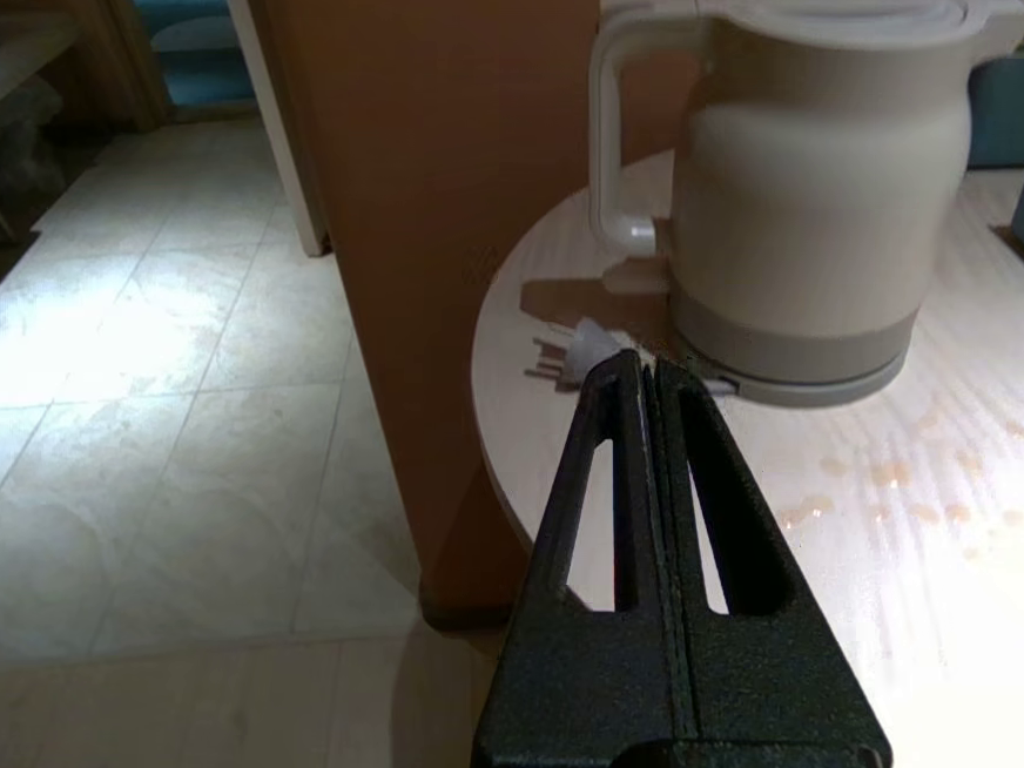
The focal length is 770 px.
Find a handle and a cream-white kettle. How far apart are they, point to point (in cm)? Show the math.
Handle: at (649, 22), depth ≈ 36.0 cm
Cream-white kettle: at (827, 122), depth ≈ 34.1 cm
Gap in the image plane ≈ 9.4 cm
Depth gap = 36.0 − 34.1 = 1.9 cm
Distance = √(gap in the image plane² + depth gap²) = √(9.4² + 1.9²) = 9.6 cm
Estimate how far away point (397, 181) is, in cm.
73.3
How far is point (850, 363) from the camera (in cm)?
42.0
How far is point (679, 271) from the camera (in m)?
0.43
